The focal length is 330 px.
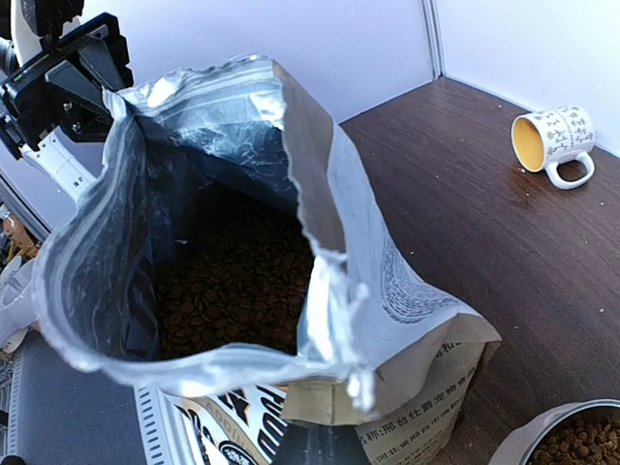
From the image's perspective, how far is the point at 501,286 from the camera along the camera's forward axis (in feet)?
1.09

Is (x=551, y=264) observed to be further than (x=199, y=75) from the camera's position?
Yes

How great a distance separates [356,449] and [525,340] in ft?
1.02

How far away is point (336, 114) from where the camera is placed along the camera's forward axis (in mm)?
711

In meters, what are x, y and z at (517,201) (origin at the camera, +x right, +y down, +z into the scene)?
(0.289, -0.042, 0.406)

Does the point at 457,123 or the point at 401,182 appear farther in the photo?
the point at 457,123

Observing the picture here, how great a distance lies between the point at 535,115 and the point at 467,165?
0.455 ft

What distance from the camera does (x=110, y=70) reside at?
16.0 cm

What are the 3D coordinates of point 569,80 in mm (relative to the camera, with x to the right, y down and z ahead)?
(468, -275, 435)

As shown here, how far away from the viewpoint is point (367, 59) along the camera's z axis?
2.185 ft

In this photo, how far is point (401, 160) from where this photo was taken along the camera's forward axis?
53.5cm

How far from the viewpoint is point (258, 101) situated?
0.380 ft

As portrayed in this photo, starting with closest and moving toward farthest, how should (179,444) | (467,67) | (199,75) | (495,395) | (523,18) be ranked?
(199,75) < (495,395) < (179,444) < (523,18) < (467,67)

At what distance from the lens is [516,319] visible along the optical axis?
30.2 cm

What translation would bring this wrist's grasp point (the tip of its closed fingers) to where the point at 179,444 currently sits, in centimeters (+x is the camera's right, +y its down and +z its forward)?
(-15.9, 19.5, 21.3)

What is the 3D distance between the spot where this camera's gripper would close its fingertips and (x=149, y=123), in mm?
147

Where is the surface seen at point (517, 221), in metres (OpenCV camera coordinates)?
(0.272, -0.012, 0.384)

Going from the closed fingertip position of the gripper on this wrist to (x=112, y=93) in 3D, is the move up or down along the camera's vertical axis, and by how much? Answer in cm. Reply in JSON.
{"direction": "up", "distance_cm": 13.2}

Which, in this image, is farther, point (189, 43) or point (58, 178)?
point (189, 43)

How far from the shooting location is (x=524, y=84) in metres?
0.54

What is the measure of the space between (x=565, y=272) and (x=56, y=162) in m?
0.70

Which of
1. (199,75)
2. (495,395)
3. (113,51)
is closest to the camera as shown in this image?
(199,75)

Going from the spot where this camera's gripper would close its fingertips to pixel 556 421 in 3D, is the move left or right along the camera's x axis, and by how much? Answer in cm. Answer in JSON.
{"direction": "right", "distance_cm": 18.4}

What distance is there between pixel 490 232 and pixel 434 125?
284 millimetres

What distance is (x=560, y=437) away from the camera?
0.570 ft

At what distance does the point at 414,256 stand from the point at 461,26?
0.58m

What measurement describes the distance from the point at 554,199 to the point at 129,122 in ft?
1.65
